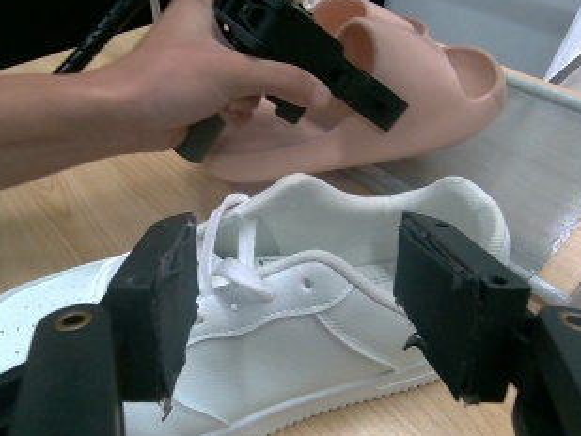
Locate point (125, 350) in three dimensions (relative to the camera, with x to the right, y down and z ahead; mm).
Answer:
(-31, 24, 73)

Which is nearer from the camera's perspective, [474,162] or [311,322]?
[311,322]

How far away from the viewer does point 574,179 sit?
359 millimetres

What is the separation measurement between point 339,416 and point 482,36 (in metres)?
1.804

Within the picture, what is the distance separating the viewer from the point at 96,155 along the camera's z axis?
23.1cm

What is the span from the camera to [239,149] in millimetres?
289

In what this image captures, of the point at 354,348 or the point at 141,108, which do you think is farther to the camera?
the point at 141,108

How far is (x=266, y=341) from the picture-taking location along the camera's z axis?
168 mm

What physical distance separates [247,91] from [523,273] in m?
0.214

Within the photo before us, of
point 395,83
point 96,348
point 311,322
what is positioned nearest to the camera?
point 96,348

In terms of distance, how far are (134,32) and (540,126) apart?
0.506 meters

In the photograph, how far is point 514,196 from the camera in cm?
34.2

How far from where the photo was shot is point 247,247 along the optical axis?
0.189 metres

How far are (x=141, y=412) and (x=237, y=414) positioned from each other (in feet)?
0.137

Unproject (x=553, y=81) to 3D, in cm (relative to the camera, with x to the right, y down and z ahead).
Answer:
(105.2, -54.7, 170.8)

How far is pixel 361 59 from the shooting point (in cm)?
29.9

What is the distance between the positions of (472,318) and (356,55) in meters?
0.268

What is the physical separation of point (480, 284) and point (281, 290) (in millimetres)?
97

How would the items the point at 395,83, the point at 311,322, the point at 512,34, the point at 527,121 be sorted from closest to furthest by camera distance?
the point at 311,322 < the point at 395,83 < the point at 527,121 < the point at 512,34

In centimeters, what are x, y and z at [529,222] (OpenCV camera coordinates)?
(18.0, 0.4, 32.2)

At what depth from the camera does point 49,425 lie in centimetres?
4.8

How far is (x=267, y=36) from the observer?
0.680 feet

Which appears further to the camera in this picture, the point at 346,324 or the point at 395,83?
the point at 395,83
